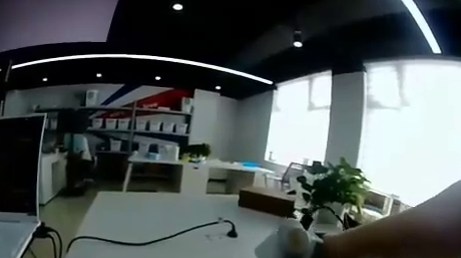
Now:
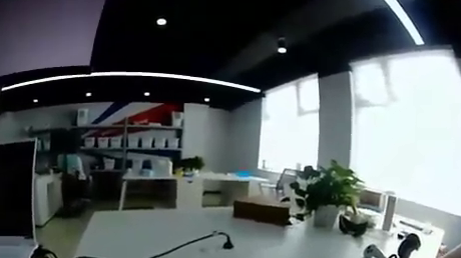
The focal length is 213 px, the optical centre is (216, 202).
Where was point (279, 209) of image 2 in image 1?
[284, 202]
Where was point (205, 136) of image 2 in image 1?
[214, 124]
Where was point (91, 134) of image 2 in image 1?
[99, 115]
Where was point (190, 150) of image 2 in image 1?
[198, 137]
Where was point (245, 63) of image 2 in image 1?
[258, 54]
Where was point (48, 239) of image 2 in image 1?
[51, 217]
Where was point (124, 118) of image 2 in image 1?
[133, 101]
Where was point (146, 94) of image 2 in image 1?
[157, 78]
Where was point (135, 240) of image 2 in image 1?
[139, 222]
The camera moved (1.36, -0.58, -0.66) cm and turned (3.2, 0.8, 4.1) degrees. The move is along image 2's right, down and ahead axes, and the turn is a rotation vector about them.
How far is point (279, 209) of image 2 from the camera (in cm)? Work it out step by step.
In image 1: (284, 202)
Lens distortion: small
With the camera's turn undone = (284, 202) rotated by (-3.2, -0.8, -4.1) degrees = (281, 209)
Parallax in x = 281 - 279 = 2 px, too small to triangulate
Estimated depth ~ 106.4 cm
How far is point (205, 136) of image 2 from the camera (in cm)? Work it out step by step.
In image 1: (214, 124)
Lens distortion: small
With the camera's turn undone = (214, 124) rotated by (-3.2, -0.8, -4.1) degrees = (206, 138)
Parallax in y = 138 - 136 = 2 px, too small to triangulate
Estimated depth ~ 598.1 cm
